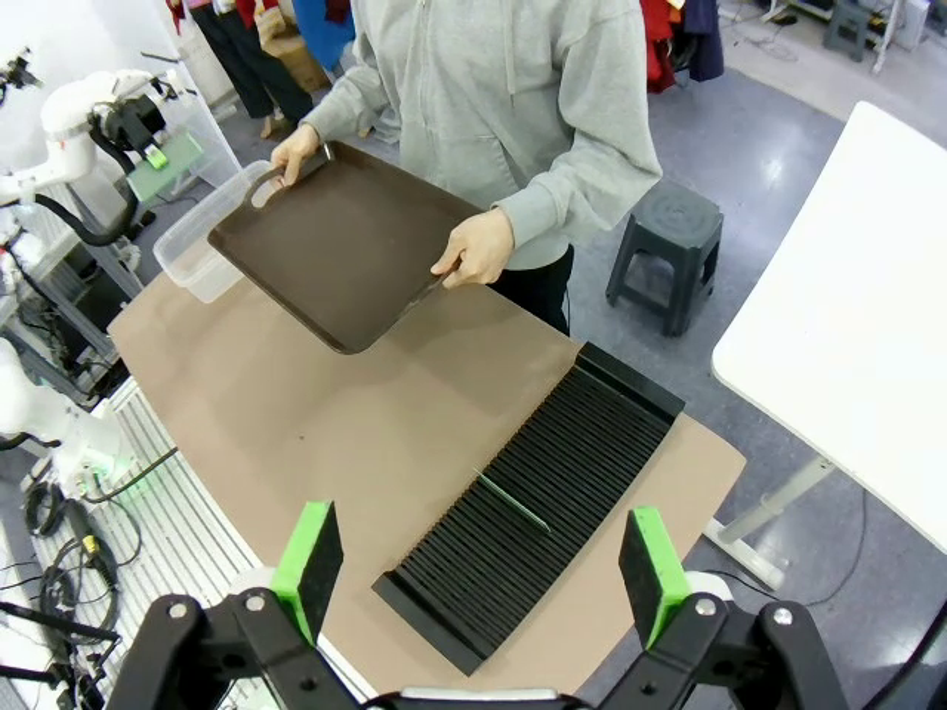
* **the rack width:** 17.7 cm
